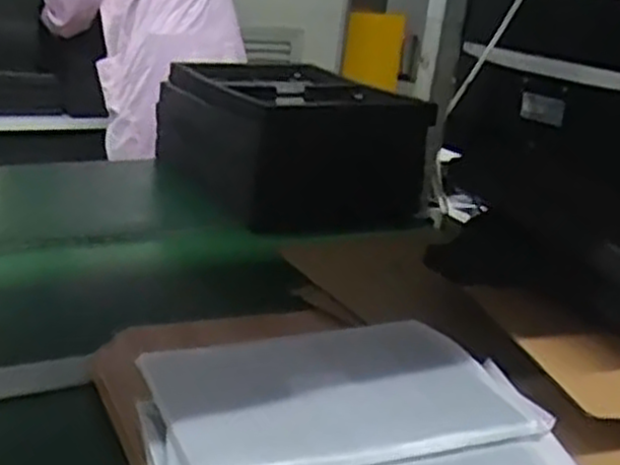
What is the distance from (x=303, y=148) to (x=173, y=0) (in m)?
1.059

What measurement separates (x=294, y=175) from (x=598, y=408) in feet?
2.146

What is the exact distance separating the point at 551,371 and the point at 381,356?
135 millimetres

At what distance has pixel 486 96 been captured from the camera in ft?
4.417

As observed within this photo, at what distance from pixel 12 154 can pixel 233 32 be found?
76.4 centimetres

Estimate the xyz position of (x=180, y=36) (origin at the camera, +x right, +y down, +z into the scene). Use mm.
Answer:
(-344, -520, 2106)

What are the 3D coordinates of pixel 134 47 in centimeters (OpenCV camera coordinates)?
(-46.9, -49.5, 212.1)

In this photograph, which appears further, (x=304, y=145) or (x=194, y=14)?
(x=194, y=14)

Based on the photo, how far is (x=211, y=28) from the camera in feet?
7.044

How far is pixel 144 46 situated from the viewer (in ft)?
6.959

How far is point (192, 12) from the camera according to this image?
209.9cm

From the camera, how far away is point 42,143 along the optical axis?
2322 millimetres

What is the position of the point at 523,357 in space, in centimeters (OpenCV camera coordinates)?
(18.2, 10.7, 69.4)

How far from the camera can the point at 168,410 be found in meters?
0.578

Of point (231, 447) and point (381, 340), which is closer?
point (231, 447)

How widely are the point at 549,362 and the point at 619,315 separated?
0.090 metres

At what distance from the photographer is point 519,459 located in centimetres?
56.9

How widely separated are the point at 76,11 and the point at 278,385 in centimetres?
185.0

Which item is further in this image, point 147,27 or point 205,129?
point 147,27

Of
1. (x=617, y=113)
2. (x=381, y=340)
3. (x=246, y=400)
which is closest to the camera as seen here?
(x=246, y=400)

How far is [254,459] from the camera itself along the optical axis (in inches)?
20.67

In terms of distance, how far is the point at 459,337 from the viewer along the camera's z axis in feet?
2.473

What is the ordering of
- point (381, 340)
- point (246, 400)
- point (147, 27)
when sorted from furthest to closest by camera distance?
point (147, 27), point (381, 340), point (246, 400)
